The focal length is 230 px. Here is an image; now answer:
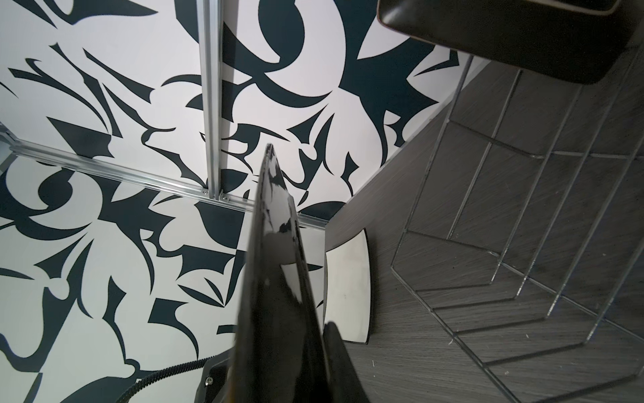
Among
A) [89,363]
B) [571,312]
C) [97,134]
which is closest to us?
[571,312]

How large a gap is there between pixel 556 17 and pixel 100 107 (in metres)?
0.744

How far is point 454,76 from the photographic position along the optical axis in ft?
1.276

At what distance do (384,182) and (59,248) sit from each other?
2.724 feet

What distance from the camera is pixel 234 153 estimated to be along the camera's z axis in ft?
1.986

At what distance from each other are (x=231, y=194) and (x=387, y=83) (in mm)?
570

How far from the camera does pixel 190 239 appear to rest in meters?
0.695

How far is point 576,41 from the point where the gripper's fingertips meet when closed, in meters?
0.285

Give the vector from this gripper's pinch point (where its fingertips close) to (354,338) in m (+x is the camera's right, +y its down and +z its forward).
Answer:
(0.099, 0.210, 0.372)

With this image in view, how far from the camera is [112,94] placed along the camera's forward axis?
47.7 cm

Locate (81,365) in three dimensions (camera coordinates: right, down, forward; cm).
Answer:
(-50.6, 33.9, 50.2)

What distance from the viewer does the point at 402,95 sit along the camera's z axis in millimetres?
430

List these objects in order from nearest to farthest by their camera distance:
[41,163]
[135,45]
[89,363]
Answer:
1. [135,45]
2. [89,363]
3. [41,163]

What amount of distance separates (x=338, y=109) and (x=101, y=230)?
27.69 inches

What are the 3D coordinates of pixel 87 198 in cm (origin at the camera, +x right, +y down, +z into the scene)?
(-63.3, -1.6, 64.7)

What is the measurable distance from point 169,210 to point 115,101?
1.035ft

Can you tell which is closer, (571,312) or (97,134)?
(571,312)

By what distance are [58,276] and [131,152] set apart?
0.334 m

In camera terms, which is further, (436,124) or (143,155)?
(143,155)

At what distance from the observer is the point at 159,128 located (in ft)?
1.805

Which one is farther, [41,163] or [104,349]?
[41,163]

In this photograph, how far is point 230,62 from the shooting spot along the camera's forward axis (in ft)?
1.345

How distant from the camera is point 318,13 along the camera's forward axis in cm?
34.1

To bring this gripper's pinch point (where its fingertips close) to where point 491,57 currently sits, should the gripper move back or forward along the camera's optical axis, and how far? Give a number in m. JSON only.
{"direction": "forward", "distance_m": 0.102}

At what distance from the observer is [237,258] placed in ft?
2.360

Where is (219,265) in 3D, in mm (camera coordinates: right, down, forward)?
(-270, 176, 692)

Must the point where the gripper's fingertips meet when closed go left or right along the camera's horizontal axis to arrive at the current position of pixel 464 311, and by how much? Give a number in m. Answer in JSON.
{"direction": "right", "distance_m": 0.200}
